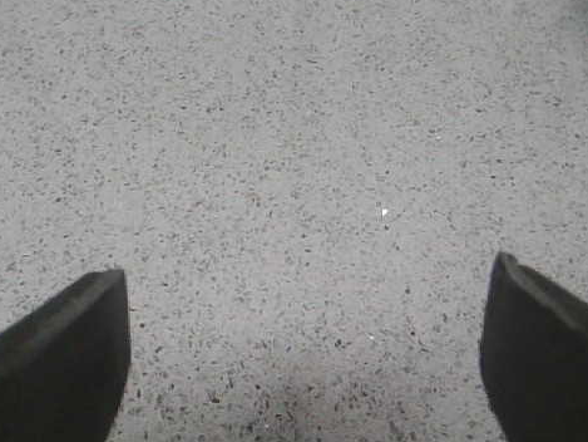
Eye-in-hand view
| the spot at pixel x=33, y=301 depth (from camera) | 28.2 cm |
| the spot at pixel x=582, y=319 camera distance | 8.7 cm |
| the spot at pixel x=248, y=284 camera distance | 28.8 cm |
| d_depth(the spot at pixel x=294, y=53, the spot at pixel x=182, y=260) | 6.3 cm |
